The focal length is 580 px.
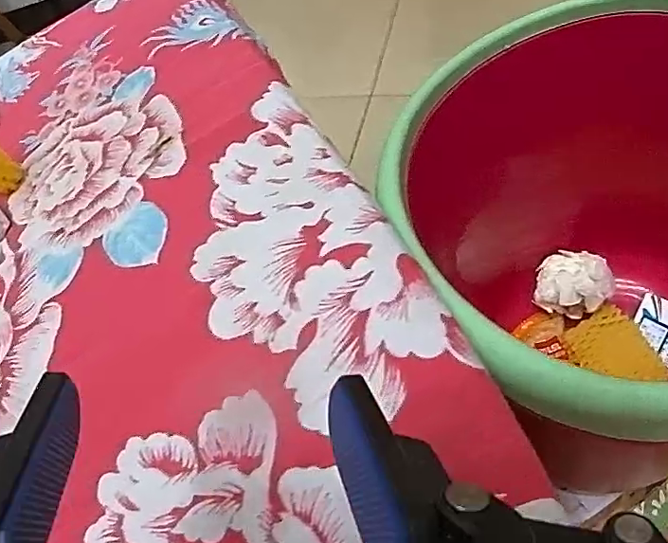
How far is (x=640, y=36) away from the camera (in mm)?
294

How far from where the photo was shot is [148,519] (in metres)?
0.174

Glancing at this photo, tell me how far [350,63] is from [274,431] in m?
1.126

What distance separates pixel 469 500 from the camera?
82 mm

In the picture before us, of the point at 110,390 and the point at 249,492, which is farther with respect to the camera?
the point at 110,390

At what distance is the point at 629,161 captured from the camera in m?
0.367

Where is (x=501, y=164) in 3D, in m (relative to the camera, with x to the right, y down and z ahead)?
(0.110, -0.067, 0.363)

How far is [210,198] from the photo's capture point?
253mm

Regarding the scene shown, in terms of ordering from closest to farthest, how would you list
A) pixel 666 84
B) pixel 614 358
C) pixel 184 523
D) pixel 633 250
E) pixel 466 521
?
pixel 466 521 → pixel 184 523 → pixel 666 84 → pixel 614 358 → pixel 633 250

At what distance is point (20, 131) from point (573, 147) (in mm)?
375

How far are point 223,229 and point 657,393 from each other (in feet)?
0.597

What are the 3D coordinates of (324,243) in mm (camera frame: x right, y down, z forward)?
(-4, -11, 223)

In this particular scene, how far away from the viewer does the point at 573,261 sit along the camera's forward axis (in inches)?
17.08

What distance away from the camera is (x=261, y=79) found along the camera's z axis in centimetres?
29.4

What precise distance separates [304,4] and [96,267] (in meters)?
1.319

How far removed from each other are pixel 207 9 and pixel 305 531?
1.084ft

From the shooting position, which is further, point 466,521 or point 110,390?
point 110,390

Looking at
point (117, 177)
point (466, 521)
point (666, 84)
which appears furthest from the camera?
point (666, 84)

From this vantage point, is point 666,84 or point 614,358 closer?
point 666,84

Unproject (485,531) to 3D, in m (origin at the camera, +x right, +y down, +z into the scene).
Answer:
(0.023, 0.037, 0.076)

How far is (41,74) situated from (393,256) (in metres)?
0.329

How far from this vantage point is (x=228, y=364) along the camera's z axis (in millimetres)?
203

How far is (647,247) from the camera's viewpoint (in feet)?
1.368
